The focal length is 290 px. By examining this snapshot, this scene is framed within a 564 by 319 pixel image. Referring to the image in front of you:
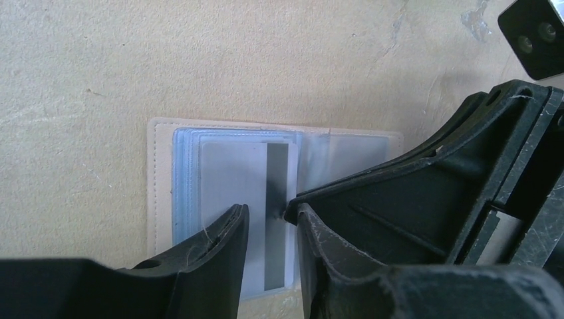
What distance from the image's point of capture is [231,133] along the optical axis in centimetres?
15.9

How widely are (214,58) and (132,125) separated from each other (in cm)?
5.4

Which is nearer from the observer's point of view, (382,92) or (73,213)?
(73,213)

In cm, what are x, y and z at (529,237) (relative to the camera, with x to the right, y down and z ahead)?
(9.3, 2.9, 10.8)

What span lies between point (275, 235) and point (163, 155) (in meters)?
0.080

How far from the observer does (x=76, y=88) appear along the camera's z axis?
129 mm

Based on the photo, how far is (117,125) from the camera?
0.137 metres

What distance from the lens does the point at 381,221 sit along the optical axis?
0.451ft

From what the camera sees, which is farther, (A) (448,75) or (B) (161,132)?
(A) (448,75)

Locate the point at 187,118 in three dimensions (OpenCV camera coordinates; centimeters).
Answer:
(-5.1, -2.3, 14.9)

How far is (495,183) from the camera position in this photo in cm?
11.3

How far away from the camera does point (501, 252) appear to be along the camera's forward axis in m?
0.116

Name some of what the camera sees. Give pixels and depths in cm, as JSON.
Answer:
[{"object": "striped pale card", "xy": [233, 186], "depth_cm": 16.3}, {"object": "open card holder", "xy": [159, 193], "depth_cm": 14.8}]

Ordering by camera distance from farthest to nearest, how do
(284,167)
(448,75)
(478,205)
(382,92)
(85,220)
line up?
(448,75)
(382,92)
(284,167)
(85,220)
(478,205)

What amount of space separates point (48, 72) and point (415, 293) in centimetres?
16.0

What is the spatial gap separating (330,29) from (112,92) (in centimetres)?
12.6

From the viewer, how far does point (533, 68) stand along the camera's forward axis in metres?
0.153

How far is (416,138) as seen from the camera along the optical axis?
213 mm
